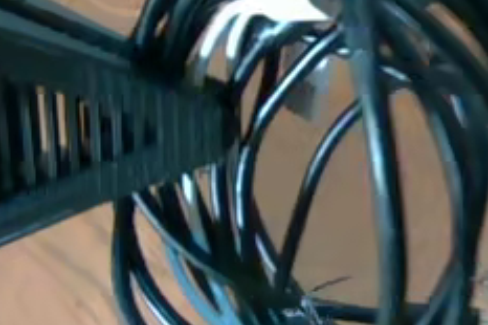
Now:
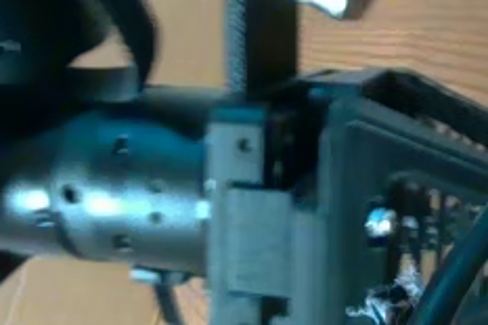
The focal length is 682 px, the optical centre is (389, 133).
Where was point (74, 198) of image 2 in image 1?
out of view
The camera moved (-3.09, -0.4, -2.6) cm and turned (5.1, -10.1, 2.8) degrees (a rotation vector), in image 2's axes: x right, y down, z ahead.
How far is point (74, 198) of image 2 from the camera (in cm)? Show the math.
Same point in image 1: out of view, so can't triangulate
Depth by eye ≈ 18.7 cm
